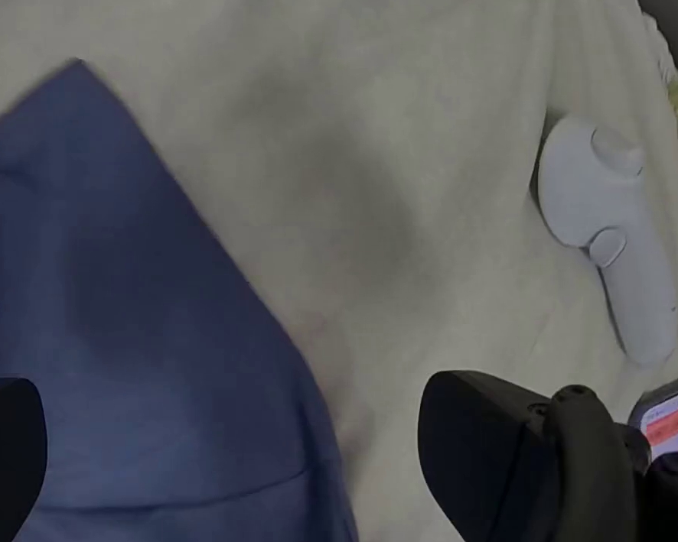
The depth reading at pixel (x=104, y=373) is 5.5in.
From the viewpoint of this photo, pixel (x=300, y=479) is 6.0in away.
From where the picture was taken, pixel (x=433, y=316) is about 7.2in away.
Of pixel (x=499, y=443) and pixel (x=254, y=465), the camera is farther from pixel (x=254, y=465).
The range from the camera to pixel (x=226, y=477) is 5.7in.
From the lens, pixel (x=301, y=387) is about 6.4in away.
